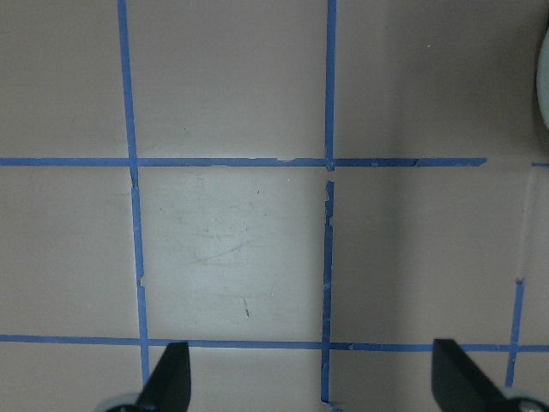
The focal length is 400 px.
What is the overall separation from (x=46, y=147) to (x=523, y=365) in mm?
657

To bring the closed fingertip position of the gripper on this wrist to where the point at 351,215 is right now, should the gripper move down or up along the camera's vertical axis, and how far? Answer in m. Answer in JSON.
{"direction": "up", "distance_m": 0.047}

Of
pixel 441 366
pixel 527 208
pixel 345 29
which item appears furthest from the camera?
pixel 527 208

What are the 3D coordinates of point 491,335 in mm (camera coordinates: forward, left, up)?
(501, -270, -164)

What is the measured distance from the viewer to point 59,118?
0.47 m

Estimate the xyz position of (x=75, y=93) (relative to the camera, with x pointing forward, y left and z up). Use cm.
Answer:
(46.6, 23.9, 13.1)

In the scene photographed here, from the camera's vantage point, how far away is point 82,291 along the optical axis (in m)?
0.51

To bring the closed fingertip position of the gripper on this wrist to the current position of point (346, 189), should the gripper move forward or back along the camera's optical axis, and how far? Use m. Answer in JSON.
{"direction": "forward", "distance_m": 0.313}

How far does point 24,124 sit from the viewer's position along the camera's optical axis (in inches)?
18.67

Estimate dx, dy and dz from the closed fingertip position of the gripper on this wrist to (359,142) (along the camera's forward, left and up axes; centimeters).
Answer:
(30.3, -8.3, 13.1)

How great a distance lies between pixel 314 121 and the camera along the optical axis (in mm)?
461

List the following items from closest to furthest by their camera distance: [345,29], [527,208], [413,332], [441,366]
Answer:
[441,366]
[345,29]
[527,208]
[413,332]

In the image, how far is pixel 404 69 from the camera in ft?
1.47

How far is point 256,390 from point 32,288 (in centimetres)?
32.1

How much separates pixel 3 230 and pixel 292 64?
0.41 meters

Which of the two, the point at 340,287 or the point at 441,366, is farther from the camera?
the point at 340,287

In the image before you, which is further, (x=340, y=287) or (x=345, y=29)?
(x=340, y=287)

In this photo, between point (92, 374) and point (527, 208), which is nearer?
point (527, 208)

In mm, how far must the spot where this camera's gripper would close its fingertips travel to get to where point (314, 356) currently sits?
382

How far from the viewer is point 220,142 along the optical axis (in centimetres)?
46.9

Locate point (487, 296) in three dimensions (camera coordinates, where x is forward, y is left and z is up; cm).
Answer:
(49.2, -26.0, -11.3)

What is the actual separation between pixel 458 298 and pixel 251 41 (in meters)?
0.40

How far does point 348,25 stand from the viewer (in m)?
0.44

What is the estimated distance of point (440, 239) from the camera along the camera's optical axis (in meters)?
0.48

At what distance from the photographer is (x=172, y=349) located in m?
0.14

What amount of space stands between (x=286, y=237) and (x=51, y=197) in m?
0.29

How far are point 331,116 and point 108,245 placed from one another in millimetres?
317
